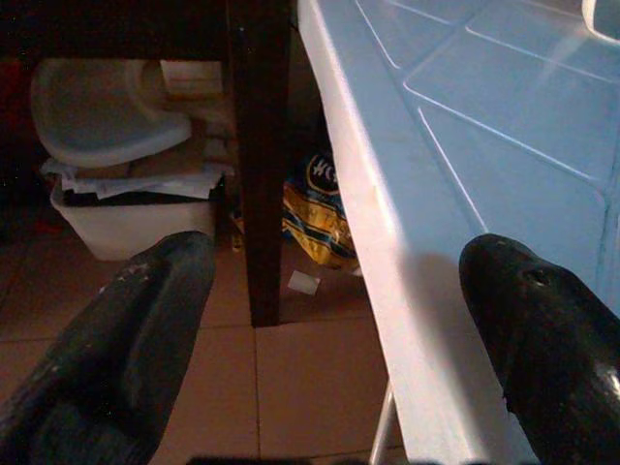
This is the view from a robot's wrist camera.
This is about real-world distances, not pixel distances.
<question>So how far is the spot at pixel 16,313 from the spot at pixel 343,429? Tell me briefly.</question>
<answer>Roughly 72.8 centimetres.</answer>
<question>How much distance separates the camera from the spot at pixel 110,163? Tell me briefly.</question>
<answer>Somewhere near 79.2 centimetres.</answer>
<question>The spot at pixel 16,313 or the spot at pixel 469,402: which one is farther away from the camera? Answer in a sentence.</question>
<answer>The farther one is the spot at pixel 16,313.</answer>
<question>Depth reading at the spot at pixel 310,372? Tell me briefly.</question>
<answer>Estimated at 81.8 centimetres.</answer>
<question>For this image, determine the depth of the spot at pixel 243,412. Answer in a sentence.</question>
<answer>The camera is 76.1 centimetres from the spot at pixel 243,412.</answer>
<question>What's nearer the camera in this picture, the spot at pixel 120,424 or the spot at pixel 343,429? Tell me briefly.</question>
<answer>the spot at pixel 120,424</answer>
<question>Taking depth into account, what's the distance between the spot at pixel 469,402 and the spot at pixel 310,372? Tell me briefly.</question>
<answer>Somewhere around 76.2 centimetres.</answer>
